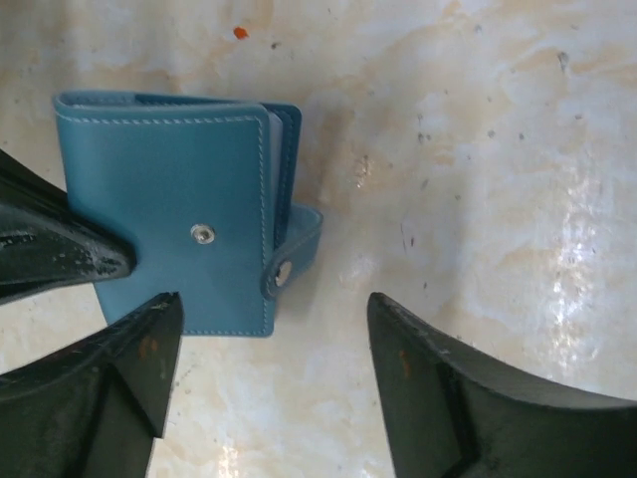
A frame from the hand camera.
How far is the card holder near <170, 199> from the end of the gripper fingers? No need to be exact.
Estimated at 2 inches.

